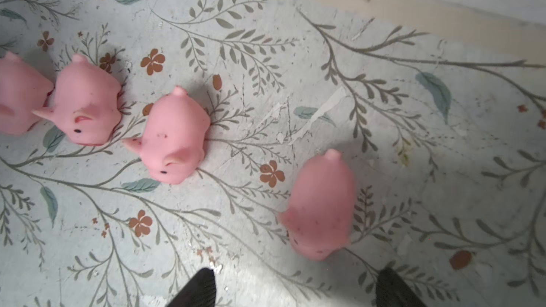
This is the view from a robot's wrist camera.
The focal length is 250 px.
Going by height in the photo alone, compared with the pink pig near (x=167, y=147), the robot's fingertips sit lower.
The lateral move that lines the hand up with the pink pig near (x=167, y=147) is 64 mm to the left.
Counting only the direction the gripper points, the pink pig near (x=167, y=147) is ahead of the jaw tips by 50 mm.
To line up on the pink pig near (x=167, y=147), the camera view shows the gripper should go up.
